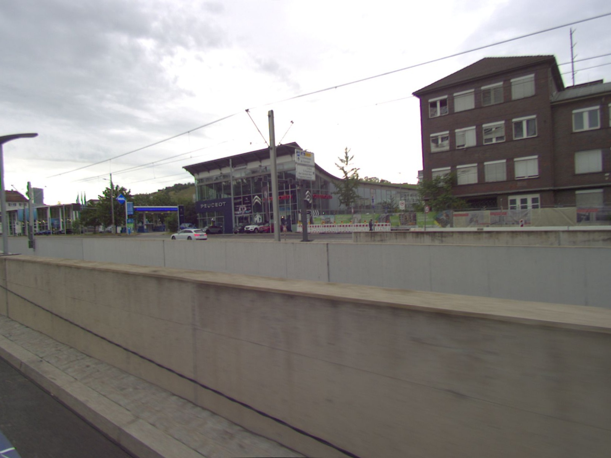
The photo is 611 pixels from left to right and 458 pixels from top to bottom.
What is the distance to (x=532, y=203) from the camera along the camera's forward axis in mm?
38680

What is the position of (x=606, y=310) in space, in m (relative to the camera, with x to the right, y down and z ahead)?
(6.63, 1.75, 8.96)

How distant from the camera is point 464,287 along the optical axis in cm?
1070

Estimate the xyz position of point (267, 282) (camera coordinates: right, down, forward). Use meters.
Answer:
(-1.53, 2.06, 15.07)

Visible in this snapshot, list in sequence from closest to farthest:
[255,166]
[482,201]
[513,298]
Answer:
[513,298] → [482,201] → [255,166]

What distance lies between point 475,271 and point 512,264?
887 millimetres

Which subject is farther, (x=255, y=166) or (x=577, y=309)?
(x=255, y=166)

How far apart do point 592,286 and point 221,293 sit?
12905mm

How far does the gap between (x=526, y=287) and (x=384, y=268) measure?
372 cm

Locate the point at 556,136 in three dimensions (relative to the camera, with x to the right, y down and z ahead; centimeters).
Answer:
(2373, -855, 3801)

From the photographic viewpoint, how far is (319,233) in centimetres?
4715

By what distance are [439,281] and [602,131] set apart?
115 ft

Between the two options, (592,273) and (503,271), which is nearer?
(592,273)

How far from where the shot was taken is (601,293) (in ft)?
29.5

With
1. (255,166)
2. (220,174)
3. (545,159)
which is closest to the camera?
(545,159)

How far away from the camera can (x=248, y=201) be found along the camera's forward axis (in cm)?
6016

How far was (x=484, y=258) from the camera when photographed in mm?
10367

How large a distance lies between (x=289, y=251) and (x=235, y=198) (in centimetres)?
4917

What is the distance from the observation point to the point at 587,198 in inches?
1457

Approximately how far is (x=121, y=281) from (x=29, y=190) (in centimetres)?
3288

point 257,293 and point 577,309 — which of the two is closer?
point 577,309

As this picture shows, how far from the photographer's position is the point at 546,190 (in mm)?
37858

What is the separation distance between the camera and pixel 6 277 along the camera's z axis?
5.70 m
